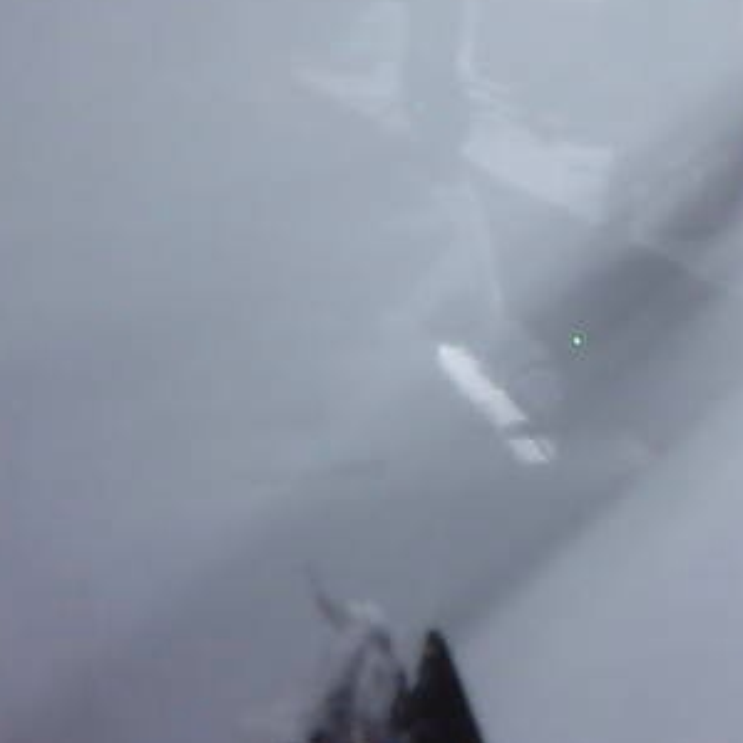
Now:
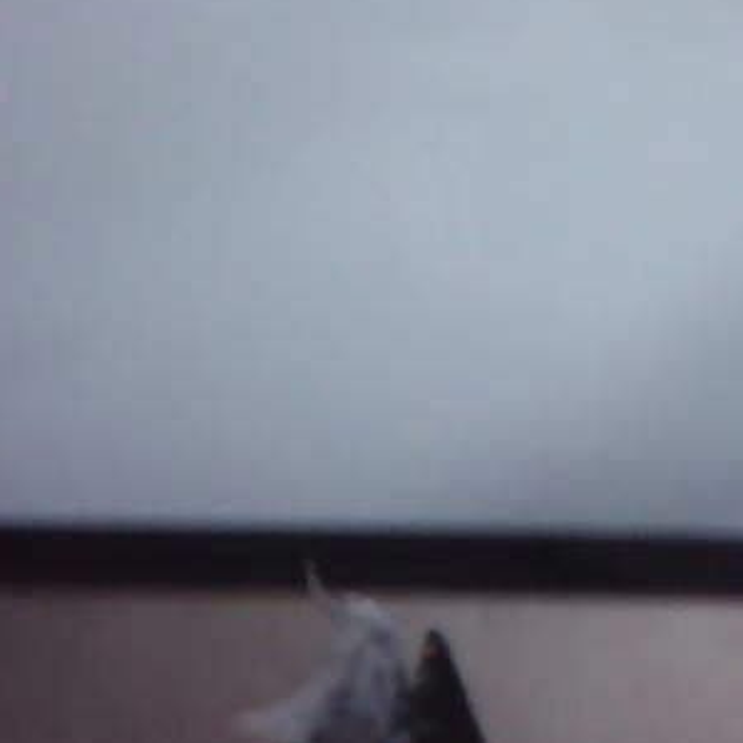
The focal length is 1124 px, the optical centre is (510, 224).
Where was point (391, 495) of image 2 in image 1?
out of view
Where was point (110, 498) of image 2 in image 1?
out of view
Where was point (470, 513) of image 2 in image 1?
out of view
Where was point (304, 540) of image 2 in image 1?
out of view
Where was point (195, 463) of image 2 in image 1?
out of view
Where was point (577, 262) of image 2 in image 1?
out of view
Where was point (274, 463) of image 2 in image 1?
out of view
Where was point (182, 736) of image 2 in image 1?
out of view
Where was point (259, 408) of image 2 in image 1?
out of view
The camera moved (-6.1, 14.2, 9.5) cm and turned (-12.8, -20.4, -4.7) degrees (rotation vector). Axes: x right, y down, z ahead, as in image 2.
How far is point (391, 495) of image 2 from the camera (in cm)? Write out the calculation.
In image 1: out of view, so can't triangulate
Depth ~ 50.0 cm
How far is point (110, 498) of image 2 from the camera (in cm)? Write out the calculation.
In image 1: out of view, so can't triangulate
Depth ~ 49.9 cm
